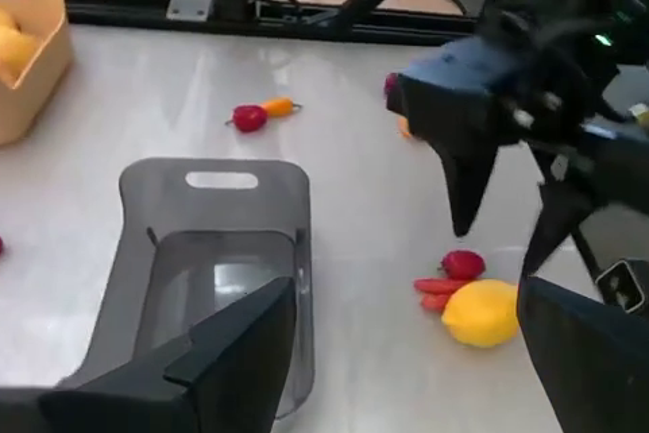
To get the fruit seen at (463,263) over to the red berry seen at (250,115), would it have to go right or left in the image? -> left
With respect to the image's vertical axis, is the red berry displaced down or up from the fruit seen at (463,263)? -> up
